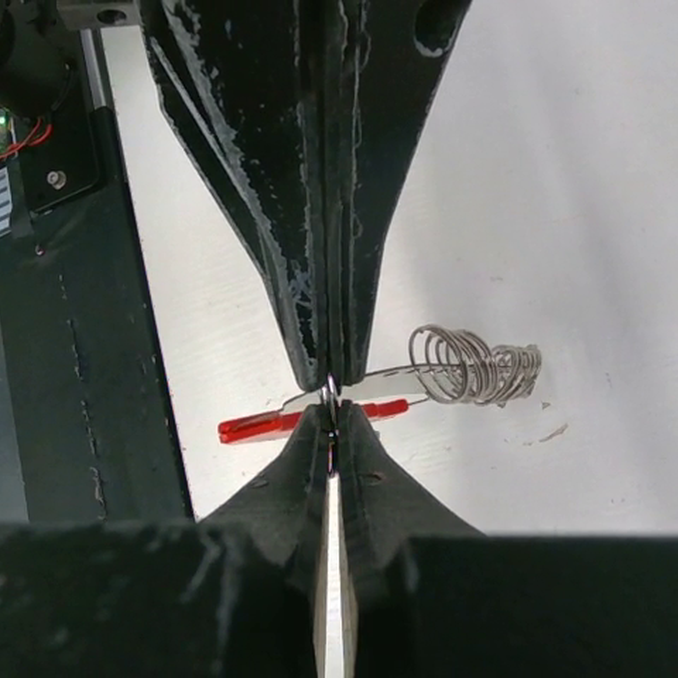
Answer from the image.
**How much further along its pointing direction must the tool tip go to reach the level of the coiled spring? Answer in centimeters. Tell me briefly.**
Approximately 13.1 centimeters.

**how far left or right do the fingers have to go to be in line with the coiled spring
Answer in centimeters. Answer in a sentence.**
That's 7.6 centimeters right.

